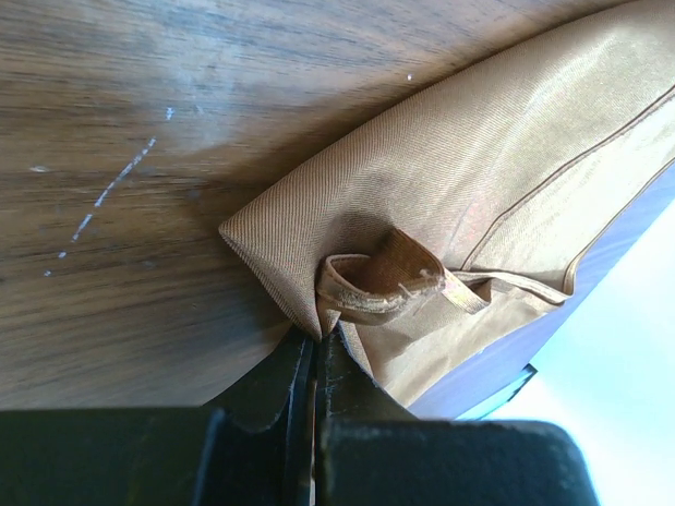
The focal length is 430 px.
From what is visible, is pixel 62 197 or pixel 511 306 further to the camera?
pixel 511 306

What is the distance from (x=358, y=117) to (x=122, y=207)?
0.06 metres

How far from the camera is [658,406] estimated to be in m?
0.51

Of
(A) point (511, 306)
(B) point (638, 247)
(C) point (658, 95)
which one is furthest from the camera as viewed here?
(B) point (638, 247)

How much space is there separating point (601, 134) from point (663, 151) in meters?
0.12

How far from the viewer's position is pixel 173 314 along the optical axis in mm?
119

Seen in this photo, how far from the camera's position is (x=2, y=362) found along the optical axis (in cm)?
9.7

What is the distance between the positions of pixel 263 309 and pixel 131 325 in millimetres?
42

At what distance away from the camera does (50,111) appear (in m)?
0.07

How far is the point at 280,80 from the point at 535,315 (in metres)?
0.32

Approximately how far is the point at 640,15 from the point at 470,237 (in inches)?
3.92

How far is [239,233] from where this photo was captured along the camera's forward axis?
10.1 centimetres

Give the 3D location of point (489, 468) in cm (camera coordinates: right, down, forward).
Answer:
(1.1, 1.6, 3.1)

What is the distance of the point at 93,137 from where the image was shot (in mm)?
77

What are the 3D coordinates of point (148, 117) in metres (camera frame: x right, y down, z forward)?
(-0.036, -0.026, 0.081)

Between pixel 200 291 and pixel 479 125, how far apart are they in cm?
9.7

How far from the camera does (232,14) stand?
0.254 feet

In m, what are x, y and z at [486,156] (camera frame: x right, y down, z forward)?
(0.053, -0.034, 0.148)

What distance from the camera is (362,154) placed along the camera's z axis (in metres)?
0.11

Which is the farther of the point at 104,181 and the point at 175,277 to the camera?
the point at 175,277

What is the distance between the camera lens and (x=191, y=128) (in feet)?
0.28

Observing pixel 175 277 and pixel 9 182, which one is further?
pixel 175 277

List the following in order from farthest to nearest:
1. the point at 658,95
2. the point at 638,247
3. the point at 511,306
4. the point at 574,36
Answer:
the point at 638,247 → the point at 511,306 → the point at 658,95 → the point at 574,36
